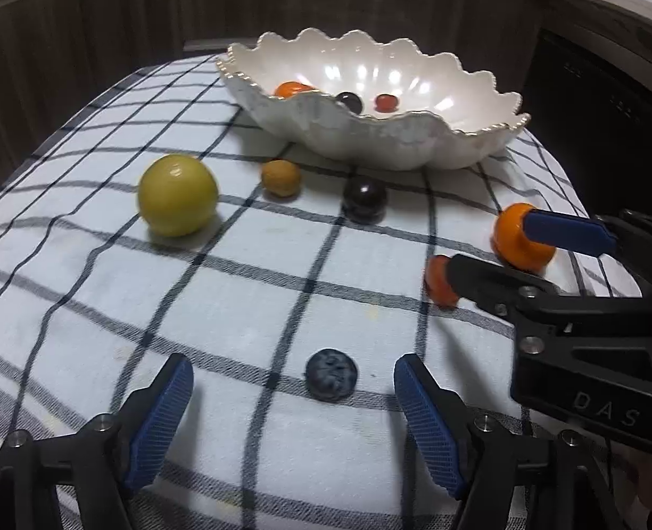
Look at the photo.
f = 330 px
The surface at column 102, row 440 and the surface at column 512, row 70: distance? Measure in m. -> ~1.062 metres
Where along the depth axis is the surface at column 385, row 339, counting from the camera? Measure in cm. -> ~15.0 centimetres
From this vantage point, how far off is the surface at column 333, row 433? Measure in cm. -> ~11.8 centimetres
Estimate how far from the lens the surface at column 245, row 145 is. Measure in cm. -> ~25.3 centimetres
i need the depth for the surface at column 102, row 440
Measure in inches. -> ~2.2 inches
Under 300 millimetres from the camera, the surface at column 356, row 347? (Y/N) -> Y
